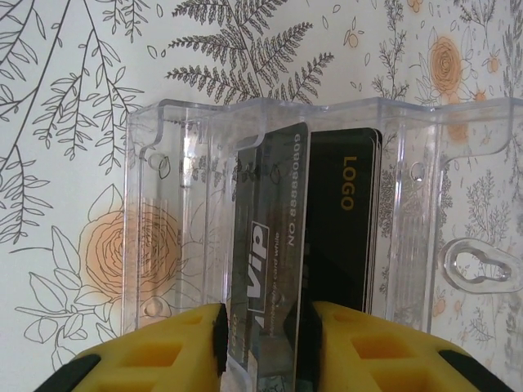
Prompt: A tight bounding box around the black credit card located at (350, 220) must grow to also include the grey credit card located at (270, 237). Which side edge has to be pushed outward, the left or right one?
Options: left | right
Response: left

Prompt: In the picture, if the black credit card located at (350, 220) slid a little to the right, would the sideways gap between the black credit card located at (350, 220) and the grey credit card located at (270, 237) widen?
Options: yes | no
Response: yes

